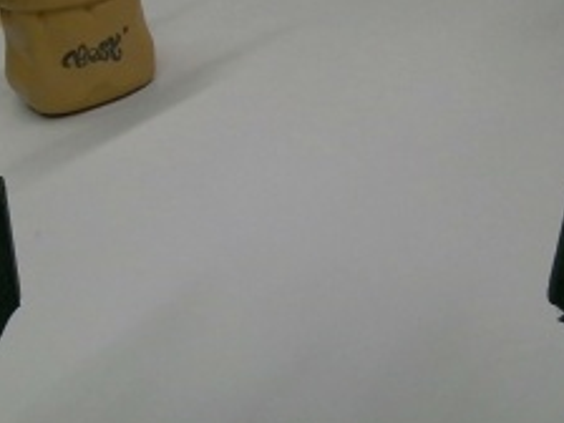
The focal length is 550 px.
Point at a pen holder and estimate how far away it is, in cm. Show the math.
Location: (74, 23)
Edge pixels: (6, 35), (141, 7)
Apparent size = √((141 − 6)² + (35 − 7)²) = 138 px
True size ≈ 7.1 cm
Distance = focal length × true size / apparent size = 550 × 7.1 / 138 = 28.3 cm
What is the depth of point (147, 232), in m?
0.226
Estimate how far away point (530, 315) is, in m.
0.182
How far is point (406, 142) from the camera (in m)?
0.262
